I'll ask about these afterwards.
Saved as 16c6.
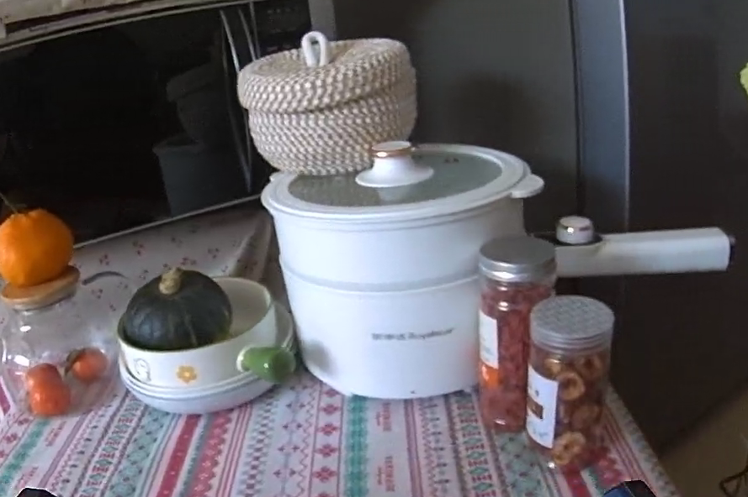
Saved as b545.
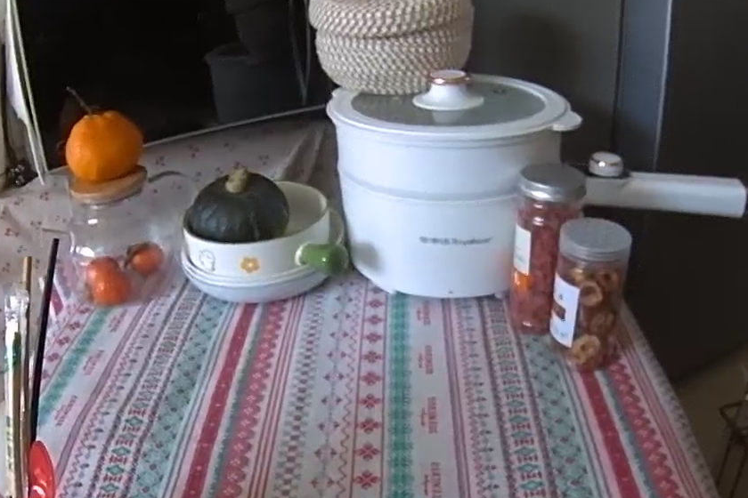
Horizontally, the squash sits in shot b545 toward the left.
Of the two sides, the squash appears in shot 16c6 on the left.
